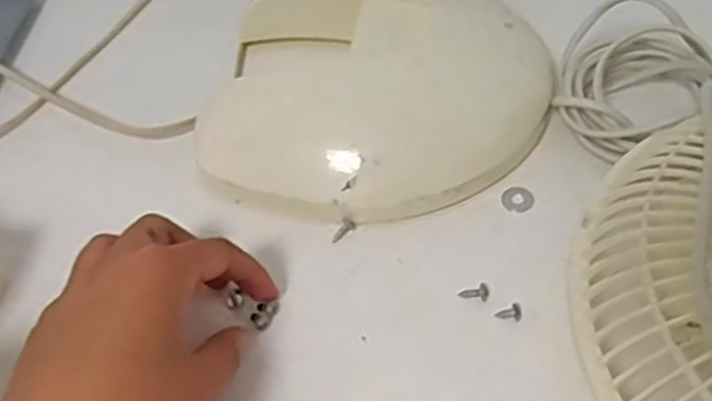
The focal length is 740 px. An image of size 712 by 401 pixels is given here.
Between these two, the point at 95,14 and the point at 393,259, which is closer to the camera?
the point at 393,259

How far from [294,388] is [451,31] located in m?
0.198

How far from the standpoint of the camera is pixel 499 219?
370mm

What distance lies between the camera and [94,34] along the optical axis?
504 millimetres

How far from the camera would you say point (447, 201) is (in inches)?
14.48

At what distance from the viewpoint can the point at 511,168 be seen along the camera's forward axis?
1.220 feet

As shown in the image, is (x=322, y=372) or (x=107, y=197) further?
(x=107, y=197)

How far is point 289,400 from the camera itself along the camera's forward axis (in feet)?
1.048

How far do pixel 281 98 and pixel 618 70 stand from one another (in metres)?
0.188

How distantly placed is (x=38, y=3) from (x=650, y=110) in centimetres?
42.6

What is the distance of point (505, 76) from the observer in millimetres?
379

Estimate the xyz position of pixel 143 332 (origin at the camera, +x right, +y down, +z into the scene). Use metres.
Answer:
(-0.074, 0.046, 0.264)

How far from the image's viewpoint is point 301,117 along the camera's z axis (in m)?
0.377

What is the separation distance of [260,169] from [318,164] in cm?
3.1

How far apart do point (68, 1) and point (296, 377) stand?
357mm

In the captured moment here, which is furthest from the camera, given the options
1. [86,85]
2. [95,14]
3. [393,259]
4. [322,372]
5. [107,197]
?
[95,14]

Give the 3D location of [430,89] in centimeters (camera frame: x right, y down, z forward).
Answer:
(3.8, -5.6, 36.7)

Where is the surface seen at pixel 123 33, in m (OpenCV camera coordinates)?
(-0.159, -0.115, 0.504)

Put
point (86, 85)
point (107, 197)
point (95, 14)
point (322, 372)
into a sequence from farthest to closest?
point (95, 14) → point (86, 85) → point (107, 197) → point (322, 372)

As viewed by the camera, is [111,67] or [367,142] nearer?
[367,142]

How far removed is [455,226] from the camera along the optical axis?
37.0cm

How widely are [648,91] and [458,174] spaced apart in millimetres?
138

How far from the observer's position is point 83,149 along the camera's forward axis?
1.415 feet
